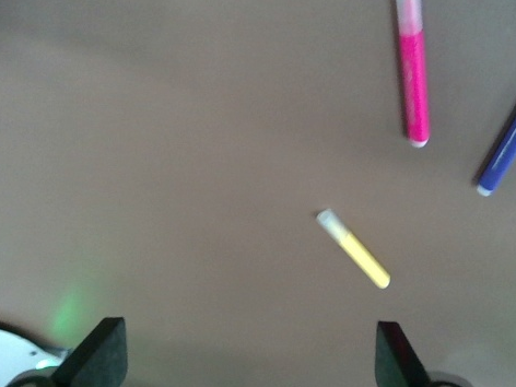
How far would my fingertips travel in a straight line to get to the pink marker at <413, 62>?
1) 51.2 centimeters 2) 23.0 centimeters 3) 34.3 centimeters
2
